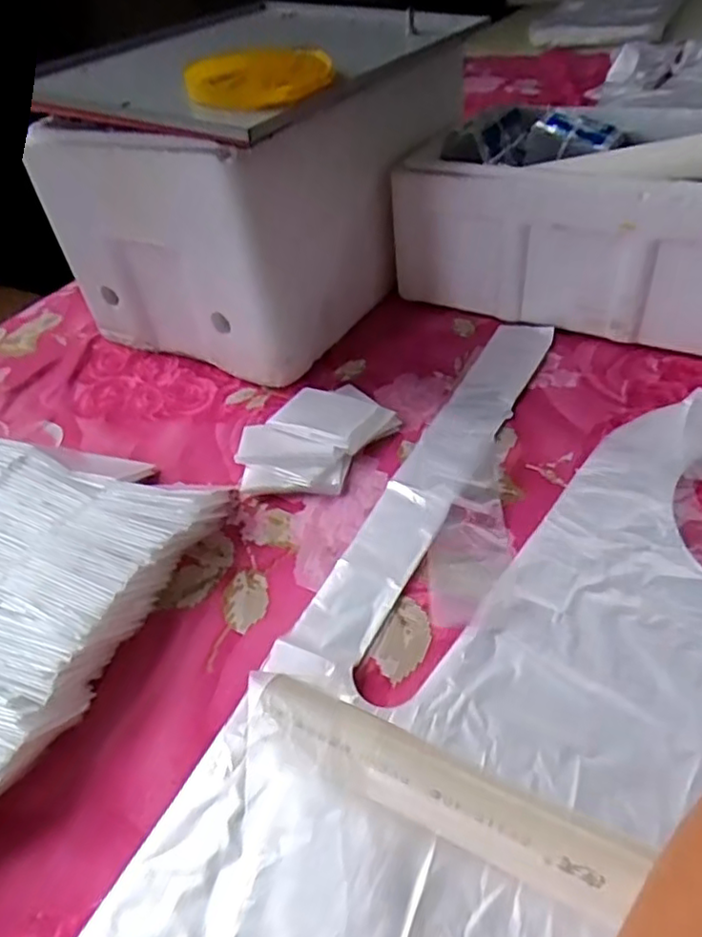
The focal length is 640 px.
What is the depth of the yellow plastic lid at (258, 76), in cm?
55.0
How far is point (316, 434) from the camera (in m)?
0.558
